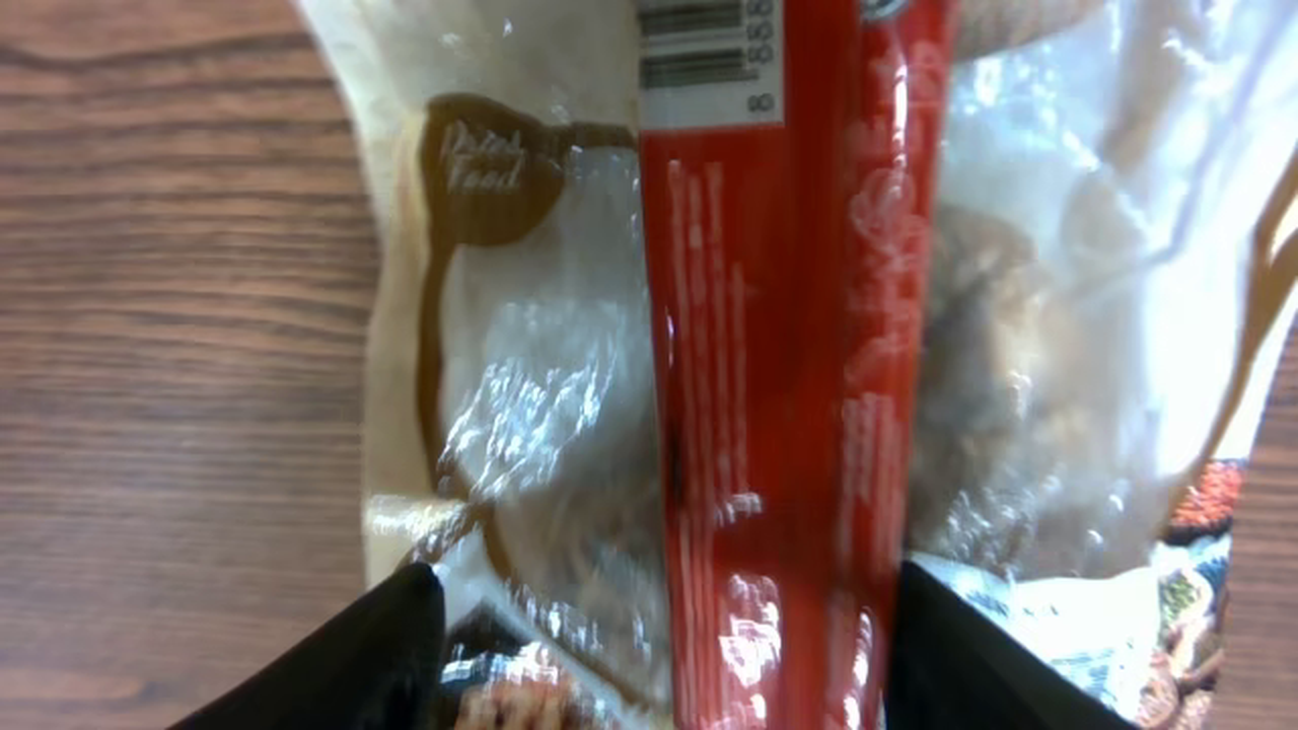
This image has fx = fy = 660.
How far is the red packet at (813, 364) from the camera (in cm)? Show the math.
Real span ≈ 2.7 cm
Edge pixels: (658, 364), (913, 364)
Span in the image = 913 − 658 = 255 px
Distance = focal length × real span / span in the image = 660 × 2.7 / 255 = 7.0 cm
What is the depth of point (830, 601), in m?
0.078
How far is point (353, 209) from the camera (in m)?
0.107
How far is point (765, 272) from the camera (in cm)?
6.7
